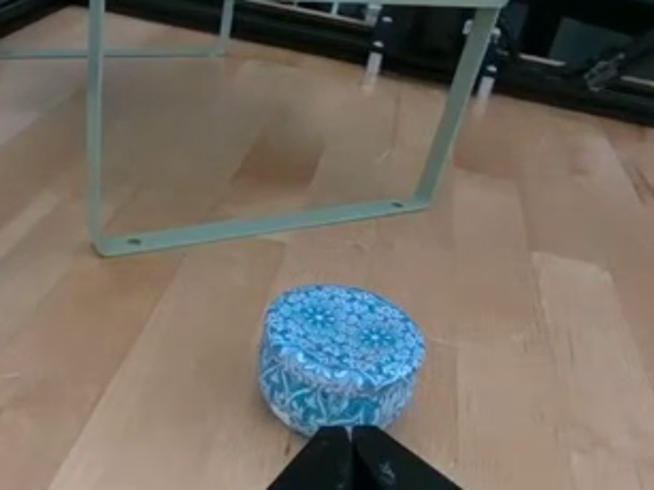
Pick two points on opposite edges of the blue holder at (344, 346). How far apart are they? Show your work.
Actual span ~ 6.0 cm
Opposite edges: (260, 360), (422, 360)
Span in pixels = 422 - 260 = 162 px
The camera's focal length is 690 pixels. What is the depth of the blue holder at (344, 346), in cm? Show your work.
Distance = focal length * actual span / span in pixels = 690 * 6.0 / 162 = 25.6 cm
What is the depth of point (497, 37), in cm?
66.7
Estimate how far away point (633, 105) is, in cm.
64.2
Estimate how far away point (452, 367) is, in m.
0.317
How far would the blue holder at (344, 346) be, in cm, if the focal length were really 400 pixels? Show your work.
Distance = focal length * actual span / span in pixels = 400 * 6.0 / 162 = 14.8 cm
